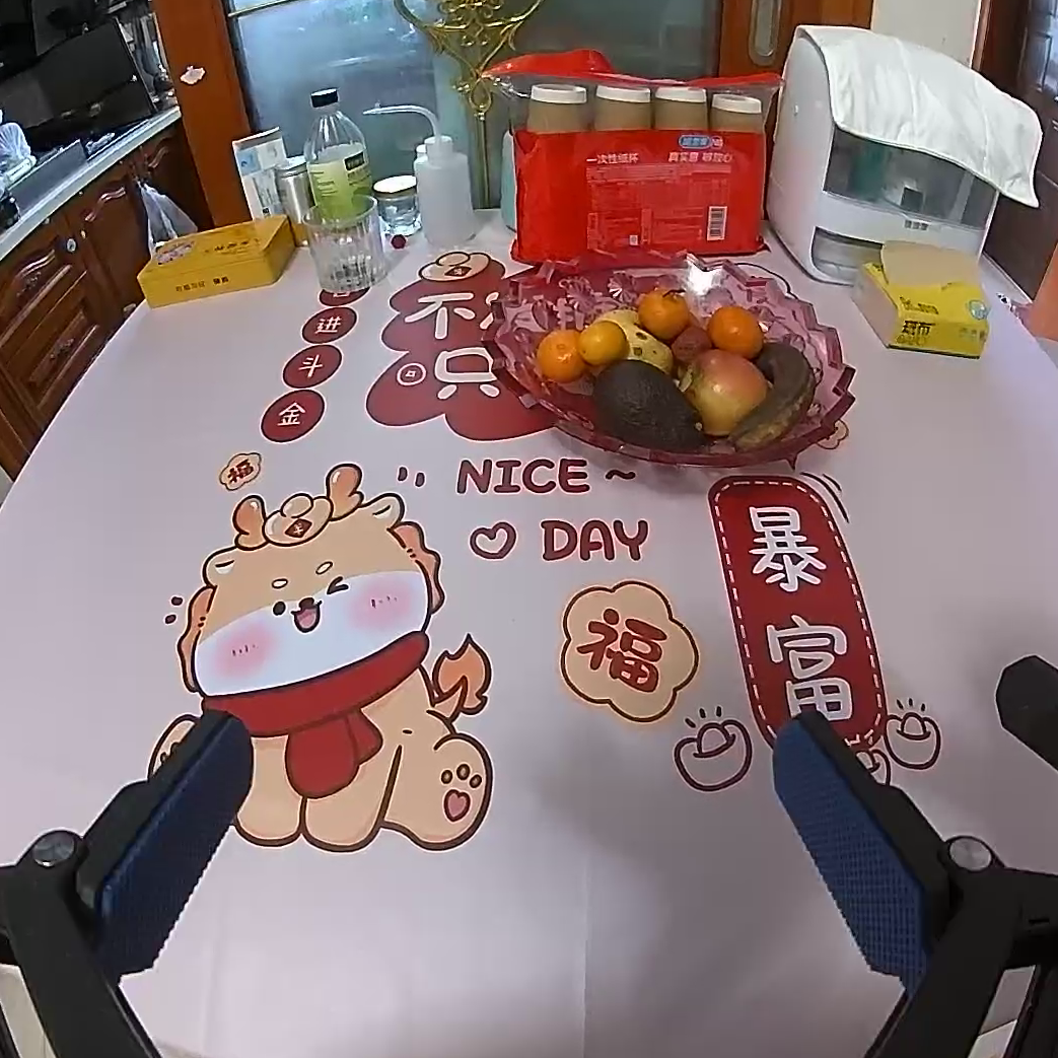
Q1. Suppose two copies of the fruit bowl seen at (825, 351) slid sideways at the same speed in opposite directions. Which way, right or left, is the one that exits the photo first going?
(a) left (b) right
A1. b

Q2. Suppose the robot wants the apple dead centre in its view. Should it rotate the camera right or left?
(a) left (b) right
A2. b

